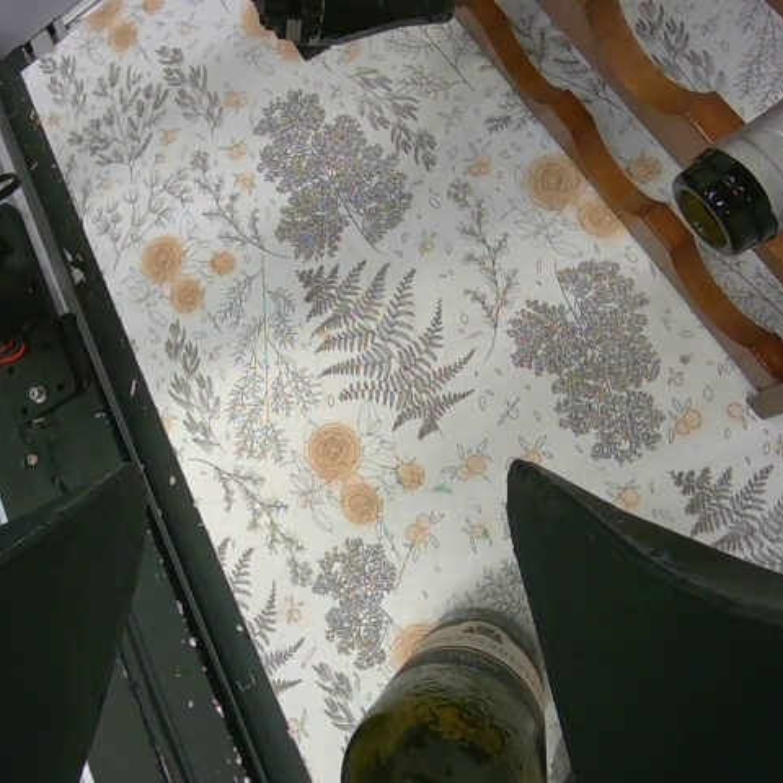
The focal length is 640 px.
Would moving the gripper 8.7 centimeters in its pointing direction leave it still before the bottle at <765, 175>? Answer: no
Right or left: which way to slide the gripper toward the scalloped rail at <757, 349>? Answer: Pretty sure it's right.
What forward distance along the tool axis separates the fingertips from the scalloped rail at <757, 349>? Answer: Looks like 16.0 centimeters.
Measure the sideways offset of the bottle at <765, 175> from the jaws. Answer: 10.8 centimeters right or so.
